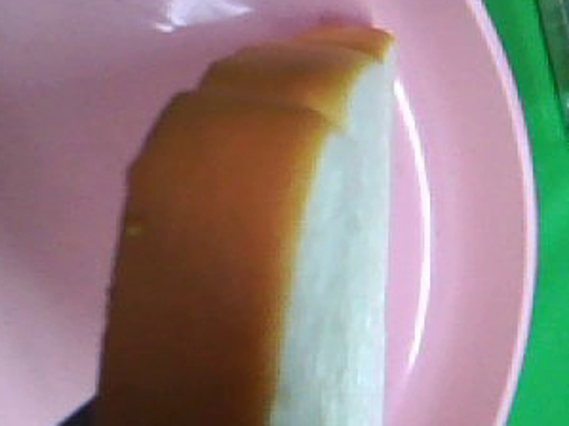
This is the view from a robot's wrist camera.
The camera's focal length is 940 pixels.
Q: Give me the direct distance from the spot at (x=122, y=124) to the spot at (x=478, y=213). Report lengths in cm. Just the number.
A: 8.9
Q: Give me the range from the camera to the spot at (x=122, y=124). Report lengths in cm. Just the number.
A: 19.7
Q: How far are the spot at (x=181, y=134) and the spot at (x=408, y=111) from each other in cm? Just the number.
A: 13.8
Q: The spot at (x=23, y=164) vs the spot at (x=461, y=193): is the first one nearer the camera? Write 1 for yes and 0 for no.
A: 1
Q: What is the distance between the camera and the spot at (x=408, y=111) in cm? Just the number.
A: 22.1
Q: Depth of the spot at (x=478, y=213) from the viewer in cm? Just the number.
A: 22.9
